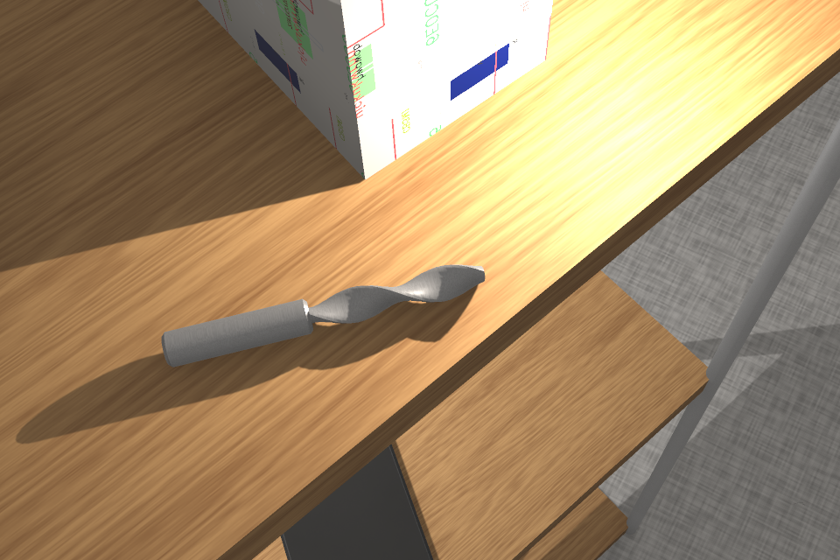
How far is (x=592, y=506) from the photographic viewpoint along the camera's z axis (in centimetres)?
87.6

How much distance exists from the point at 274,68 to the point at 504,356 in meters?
0.34

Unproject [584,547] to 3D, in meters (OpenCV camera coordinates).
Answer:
(0.136, 0.220, 0.860)

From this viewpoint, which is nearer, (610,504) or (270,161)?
(270,161)

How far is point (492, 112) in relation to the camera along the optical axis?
295 millimetres

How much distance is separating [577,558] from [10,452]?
2.206 feet

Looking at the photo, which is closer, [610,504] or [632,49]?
[632,49]

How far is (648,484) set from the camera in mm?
770

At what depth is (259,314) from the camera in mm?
257

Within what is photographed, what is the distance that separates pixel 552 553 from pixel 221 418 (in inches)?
25.72

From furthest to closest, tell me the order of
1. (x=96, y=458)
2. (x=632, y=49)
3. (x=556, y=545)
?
(x=556, y=545) → (x=632, y=49) → (x=96, y=458)

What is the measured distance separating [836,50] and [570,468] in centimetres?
31.8

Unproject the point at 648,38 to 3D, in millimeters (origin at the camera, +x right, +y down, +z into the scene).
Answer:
(67, -71, 306)

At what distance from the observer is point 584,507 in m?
0.88

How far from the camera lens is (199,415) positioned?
25.5 cm

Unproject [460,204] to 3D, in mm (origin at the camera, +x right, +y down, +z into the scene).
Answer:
(11, -20, 281)

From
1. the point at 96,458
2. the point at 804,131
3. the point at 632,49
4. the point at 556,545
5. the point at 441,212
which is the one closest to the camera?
the point at 96,458

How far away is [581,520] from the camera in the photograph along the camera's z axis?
871 mm

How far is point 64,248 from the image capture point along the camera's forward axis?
278mm

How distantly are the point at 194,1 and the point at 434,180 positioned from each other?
99mm

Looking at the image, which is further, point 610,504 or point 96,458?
point 610,504

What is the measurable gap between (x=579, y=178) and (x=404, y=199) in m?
0.05

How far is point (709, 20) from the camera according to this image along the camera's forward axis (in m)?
0.31
